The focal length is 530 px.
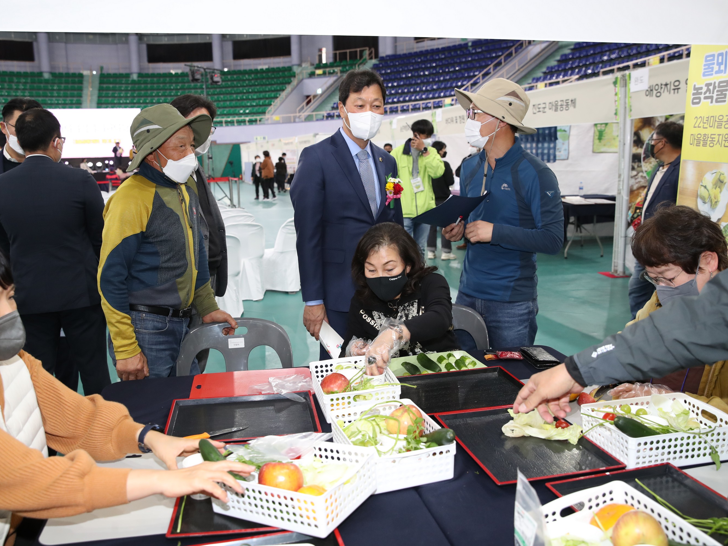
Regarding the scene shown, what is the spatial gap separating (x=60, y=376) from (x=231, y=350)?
1259mm

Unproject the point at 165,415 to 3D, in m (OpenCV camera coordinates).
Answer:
(-0.56, 0.40, 1.50)

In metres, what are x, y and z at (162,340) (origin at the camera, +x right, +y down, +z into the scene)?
(-0.81, 0.27, 2.12)

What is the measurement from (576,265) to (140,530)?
642 centimetres

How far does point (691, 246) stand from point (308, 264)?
1.43 metres

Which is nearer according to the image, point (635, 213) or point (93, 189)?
point (93, 189)

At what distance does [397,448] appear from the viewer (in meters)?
1.14

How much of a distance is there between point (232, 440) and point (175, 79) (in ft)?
86.0

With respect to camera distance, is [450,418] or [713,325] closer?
[713,325]

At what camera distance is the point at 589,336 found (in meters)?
4.17

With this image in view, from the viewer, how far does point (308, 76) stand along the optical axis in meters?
24.6

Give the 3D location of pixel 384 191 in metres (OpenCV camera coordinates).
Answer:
(0.10, -0.39, 2.56)

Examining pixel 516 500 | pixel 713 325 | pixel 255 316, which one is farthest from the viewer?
pixel 255 316

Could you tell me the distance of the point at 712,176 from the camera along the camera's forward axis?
357 centimetres

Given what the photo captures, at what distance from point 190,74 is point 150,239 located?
20.1 m

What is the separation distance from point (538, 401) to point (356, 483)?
455mm

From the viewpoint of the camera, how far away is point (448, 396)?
153 cm

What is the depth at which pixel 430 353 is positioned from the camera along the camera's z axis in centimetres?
190

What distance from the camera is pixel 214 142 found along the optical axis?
61.8ft

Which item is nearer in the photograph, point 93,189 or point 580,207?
point 93,189

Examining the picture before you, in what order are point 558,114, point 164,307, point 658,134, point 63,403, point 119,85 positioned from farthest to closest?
point 119,85 > point 558,114 > point 658,134 > point 164,307 > point 63,403

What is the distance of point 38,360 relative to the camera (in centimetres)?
132

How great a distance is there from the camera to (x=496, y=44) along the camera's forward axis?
20564 mm
